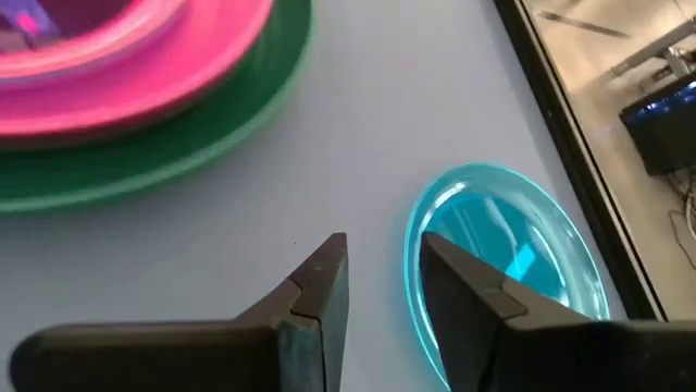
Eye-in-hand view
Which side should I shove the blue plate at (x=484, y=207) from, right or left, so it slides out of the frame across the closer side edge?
left

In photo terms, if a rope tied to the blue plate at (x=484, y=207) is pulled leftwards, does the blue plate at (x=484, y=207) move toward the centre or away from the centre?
toward the centre

